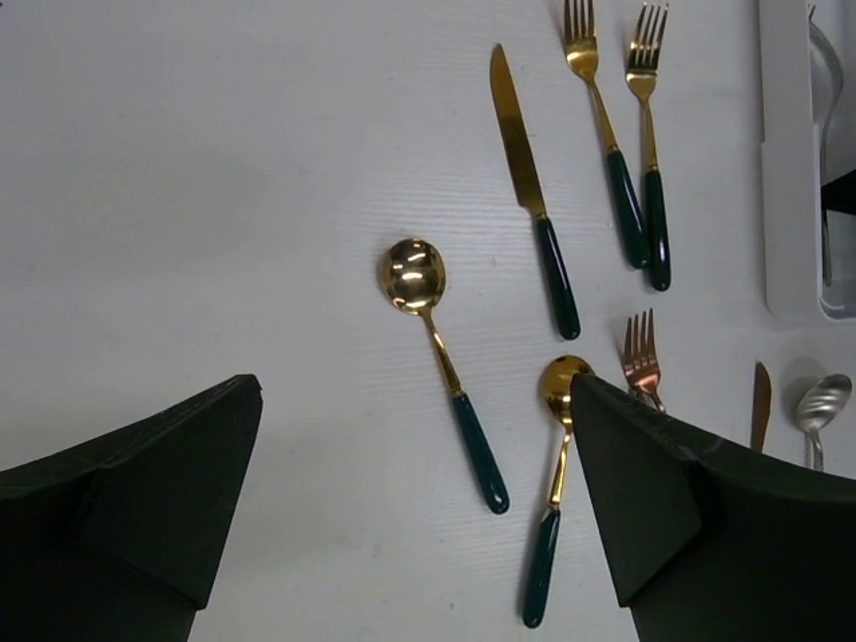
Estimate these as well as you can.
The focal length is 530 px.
If the gripper moves left in the camera's view, relative to the green handle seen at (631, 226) is it heading away from it or toward it? away from it
If the image were mistakenly rotated a full 360 degrees, which side of centre would the green handle land on, left or right? right
